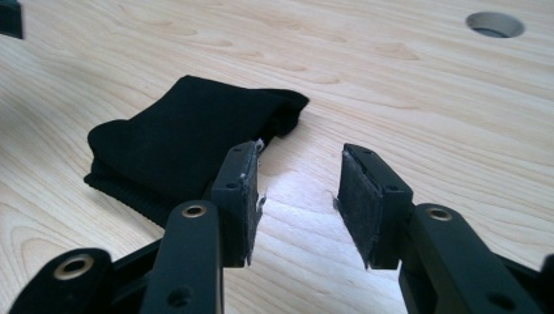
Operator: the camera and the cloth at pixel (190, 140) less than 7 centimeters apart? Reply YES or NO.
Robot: NO
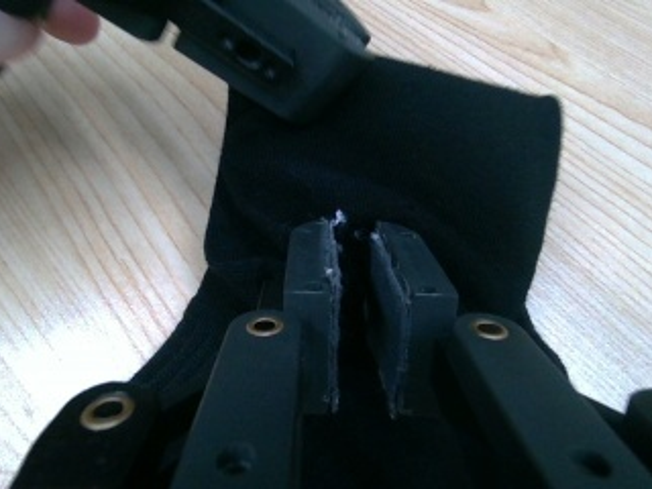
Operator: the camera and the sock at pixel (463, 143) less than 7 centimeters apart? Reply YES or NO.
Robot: NO
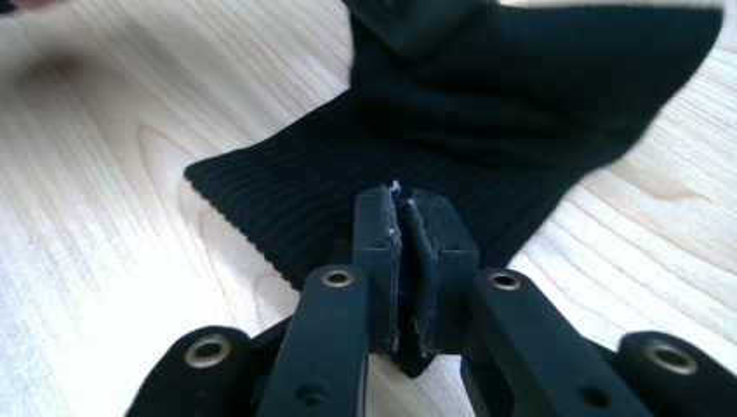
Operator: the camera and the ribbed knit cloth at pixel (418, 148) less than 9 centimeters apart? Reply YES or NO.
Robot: NO
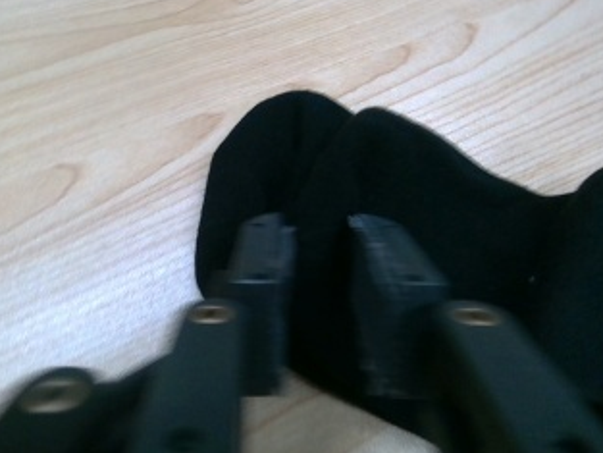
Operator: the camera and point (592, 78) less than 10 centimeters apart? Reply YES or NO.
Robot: NO
